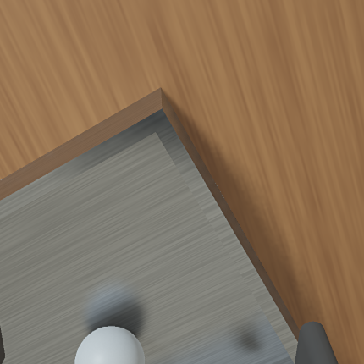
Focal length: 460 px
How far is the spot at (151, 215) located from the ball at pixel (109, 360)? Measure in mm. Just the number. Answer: 81
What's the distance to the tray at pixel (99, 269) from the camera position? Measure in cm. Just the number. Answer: 26.1
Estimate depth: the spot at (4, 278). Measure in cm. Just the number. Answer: 26.0
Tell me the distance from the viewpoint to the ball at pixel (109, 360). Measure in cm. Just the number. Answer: 24.3
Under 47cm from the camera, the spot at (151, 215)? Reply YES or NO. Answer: YES.
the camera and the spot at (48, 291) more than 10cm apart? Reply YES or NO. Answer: YES.
